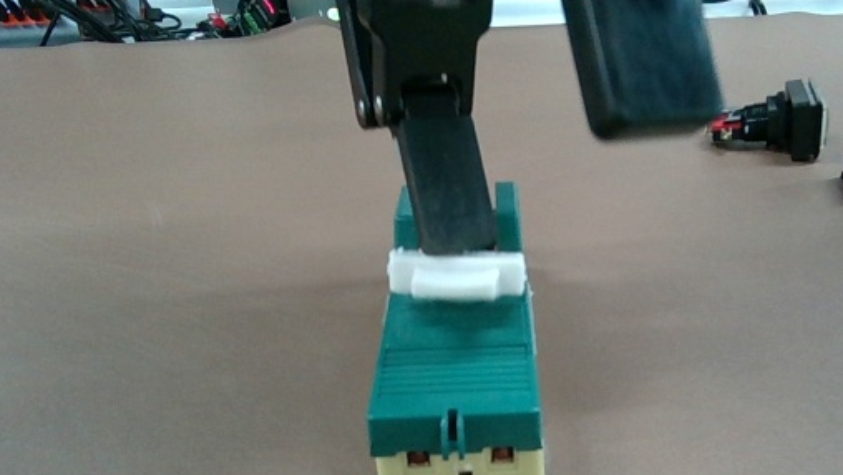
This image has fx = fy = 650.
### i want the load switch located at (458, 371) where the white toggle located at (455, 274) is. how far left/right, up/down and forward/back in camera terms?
2 mm left / 26 mm up / 9 mm forward

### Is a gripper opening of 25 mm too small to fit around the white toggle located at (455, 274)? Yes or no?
no

